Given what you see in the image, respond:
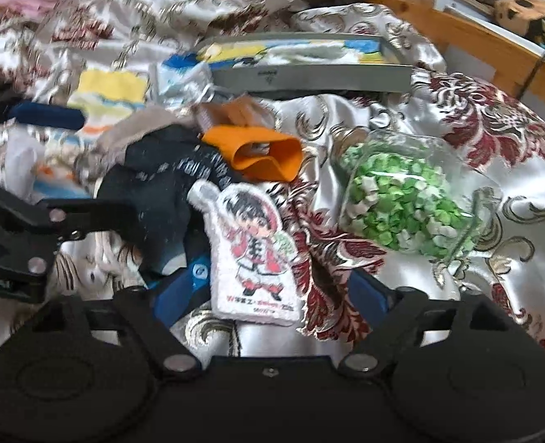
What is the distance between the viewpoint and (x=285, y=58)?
1.211 feet

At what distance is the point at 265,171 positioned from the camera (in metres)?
0.27

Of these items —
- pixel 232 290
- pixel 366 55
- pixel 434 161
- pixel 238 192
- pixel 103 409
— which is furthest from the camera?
pixel 366 55

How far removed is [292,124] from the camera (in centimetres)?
32.6

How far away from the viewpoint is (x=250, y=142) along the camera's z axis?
0.24m

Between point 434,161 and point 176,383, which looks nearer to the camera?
point 176,383

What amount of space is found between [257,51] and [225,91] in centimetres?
23.1

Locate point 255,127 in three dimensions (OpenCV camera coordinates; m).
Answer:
(-0.015, -0.082, 0.259)

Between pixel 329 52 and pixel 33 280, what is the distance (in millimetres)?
402

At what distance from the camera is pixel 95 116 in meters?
0.27

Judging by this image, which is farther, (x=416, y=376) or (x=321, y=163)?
(x=321, y=163)

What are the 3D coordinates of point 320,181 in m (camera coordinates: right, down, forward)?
(0.047, -0.039, 0.294)

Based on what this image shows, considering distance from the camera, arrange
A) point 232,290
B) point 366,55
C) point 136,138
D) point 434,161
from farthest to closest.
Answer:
point 366,55 → point 434,161 → point 136,138 → point 232,290

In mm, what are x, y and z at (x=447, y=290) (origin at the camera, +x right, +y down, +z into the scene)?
(114, 47, 175)

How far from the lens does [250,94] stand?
37.9 cm

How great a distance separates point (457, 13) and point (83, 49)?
28.85 inches

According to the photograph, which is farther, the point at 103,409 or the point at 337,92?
the point at 337,92

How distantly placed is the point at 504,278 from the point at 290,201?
0.20 m

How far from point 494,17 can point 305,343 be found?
2.632ft

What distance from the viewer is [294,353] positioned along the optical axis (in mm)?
167

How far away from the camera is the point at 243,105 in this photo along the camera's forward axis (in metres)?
0.25

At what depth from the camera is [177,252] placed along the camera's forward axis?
179 millimetres

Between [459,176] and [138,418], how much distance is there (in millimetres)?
294
